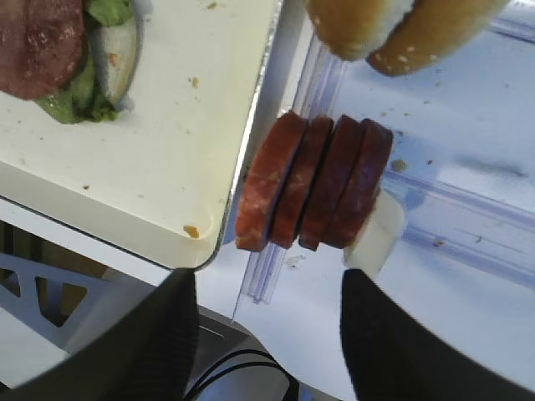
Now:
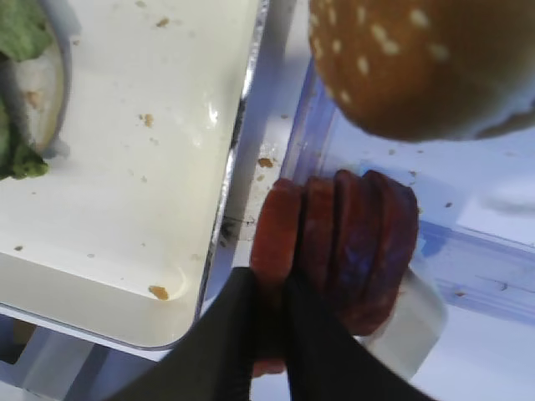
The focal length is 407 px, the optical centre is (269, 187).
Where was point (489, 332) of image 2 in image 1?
[467, 284]
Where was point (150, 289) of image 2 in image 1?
[185, 228]
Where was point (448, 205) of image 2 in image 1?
[429, 162]
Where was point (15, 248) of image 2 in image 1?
[83, 187]
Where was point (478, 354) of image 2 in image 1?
[458, 305]
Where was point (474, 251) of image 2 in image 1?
[452, 204]
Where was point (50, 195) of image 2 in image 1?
[115, 142]
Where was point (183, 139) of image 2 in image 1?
[220, 98]
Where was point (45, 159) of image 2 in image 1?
[116, 109]
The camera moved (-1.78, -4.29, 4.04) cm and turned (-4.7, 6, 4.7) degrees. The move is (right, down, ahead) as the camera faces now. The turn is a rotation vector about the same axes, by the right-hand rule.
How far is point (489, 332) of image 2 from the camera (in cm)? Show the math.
Match in image 1: (467, 284)
Lens distortion: small
Corrected for the turn = (467, 284) rotated by (4.7, -6, -4.7) degrees = (420, 232)
Disparity in y = 232 - 332 = -100 px
Pixels from centre = 232 - 187 = 45 px
Depth = (focal length × move down - pixels from centre × move ahead) / disparity = (407 × (-4.29) - 45 × 4.04) / (-100) = (-1746.03 - 181.8) / (-100) = -1927.83 / (-100) = 19.3 cm
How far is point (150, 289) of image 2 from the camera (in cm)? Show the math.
Match in image 1: (185, 228)
Lens distortion: small
Corrected for the turn = (185, 228) rotated by (4.7, -6, -4.7) degrees = (142, 204)
Disparity in y = 204 - 289 = -85 px
Pixels from centre = 204 - 187 = 17 px
Depth = (focal length × move down - pixels from centre × move ahead) / disparity = (407 × (-4.29) - 17 × 4.04) / (-85) = (-1746.03 - 68.68) / (-85) = -1814.71 / (-85) = 21.3 cm
